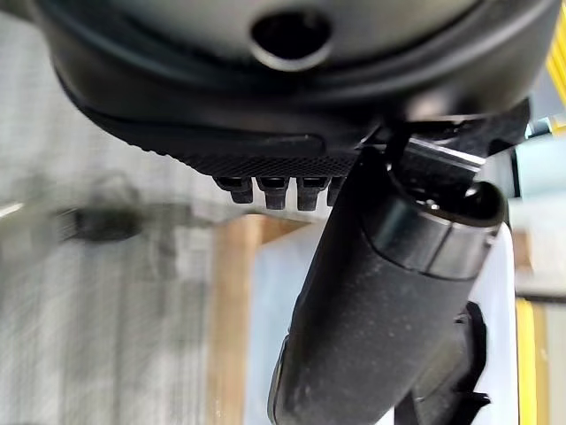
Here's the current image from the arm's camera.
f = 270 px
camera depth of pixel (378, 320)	73 mm
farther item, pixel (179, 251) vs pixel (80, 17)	pixel (179, 251)
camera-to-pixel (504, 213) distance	63 mm
